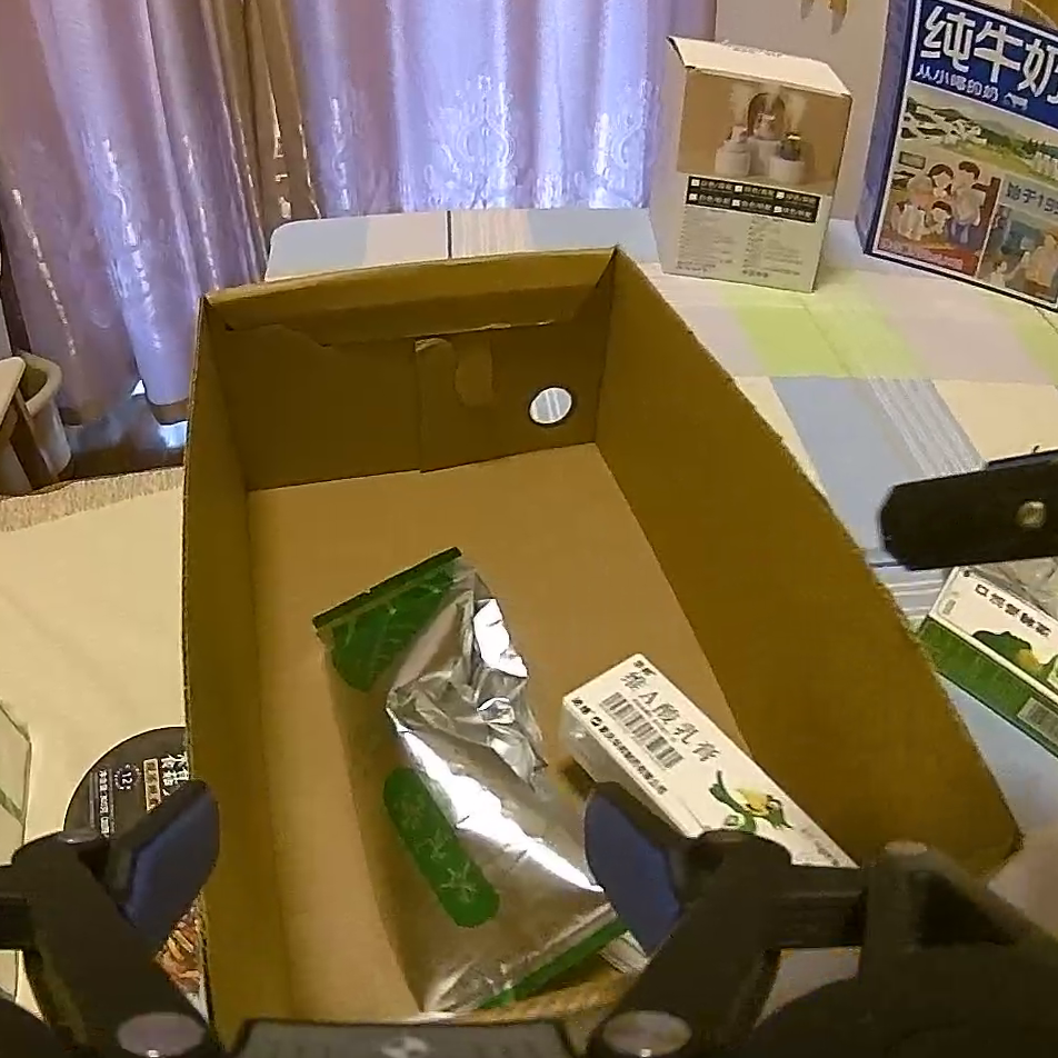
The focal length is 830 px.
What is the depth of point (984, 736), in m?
0.332
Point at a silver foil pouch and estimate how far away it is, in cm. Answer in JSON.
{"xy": [490, 899], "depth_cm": 26.9}
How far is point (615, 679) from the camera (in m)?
0.303
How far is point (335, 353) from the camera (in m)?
0.400
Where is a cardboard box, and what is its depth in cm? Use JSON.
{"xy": [750, 121], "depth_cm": 50.4}
